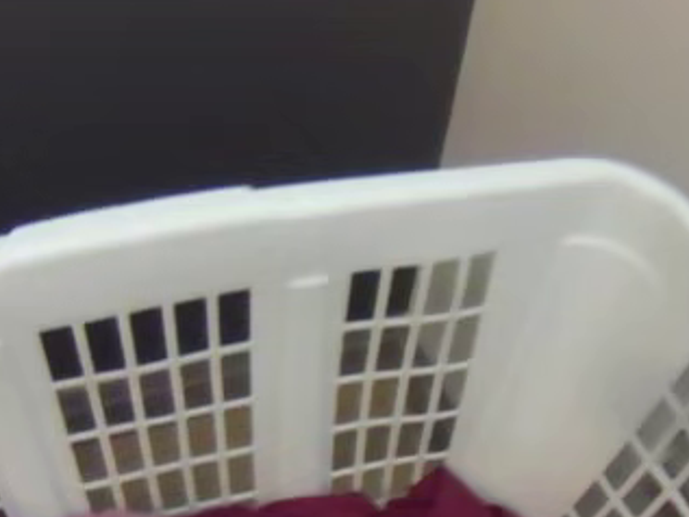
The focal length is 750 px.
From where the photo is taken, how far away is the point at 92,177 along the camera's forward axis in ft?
2.807

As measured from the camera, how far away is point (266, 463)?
0.415 metres

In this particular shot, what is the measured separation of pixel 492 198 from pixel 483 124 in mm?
636

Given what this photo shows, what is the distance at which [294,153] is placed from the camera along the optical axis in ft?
3.161

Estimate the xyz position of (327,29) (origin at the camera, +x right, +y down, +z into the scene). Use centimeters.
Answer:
(-2.0, -27.4, 86.3)

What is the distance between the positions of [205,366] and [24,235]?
0.113 meters

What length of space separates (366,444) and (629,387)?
0.157m

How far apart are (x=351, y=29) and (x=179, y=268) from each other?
630mm

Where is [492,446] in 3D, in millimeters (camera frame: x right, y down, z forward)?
(93, 116, 454)

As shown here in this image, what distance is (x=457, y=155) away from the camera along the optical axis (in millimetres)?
1034

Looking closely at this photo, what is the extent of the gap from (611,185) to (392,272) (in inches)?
5.00

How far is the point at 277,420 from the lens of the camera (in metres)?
0.396

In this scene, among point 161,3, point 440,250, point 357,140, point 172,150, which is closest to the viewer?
point 440,250

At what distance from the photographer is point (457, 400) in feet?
1.424

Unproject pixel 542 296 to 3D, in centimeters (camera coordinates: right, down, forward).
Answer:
(10.8, 1.9, 40.0)

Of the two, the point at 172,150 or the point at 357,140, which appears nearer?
the point at 172,150

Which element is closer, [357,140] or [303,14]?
[303,14]

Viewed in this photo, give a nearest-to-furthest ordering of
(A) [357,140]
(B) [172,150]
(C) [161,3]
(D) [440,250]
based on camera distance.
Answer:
(D) [440,250] → (C) [161,3] → (B) [172,150] → (A) [357,140]

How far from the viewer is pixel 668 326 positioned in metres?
0.365

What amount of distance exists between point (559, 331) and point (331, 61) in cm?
57.9

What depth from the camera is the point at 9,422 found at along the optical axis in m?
0.329

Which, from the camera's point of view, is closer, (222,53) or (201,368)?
(201,368)

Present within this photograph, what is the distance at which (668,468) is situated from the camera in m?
0.368
